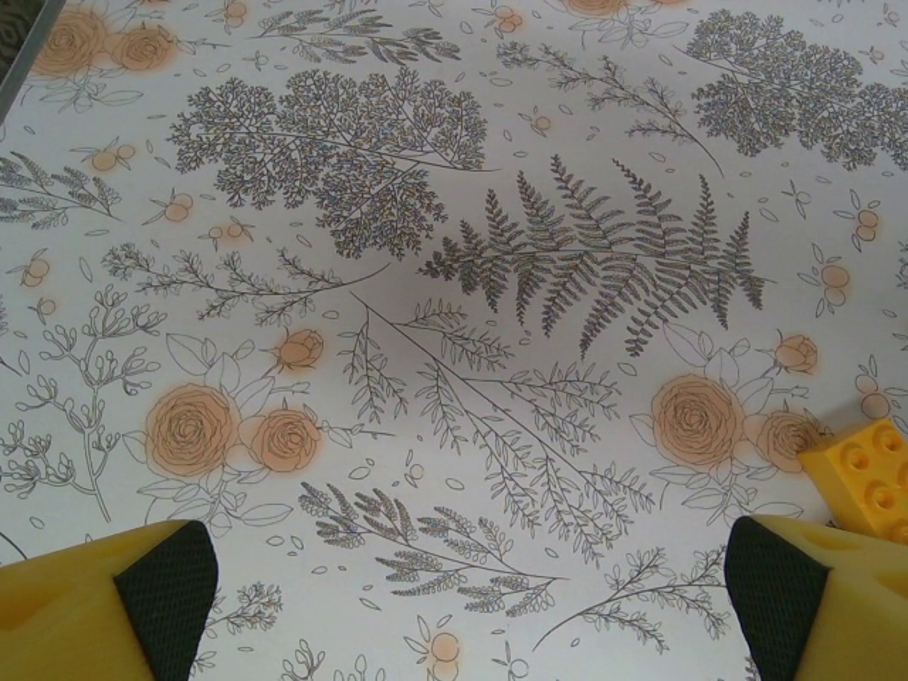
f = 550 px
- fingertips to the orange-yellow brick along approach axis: 3.9in
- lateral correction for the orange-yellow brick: right by 6.0in
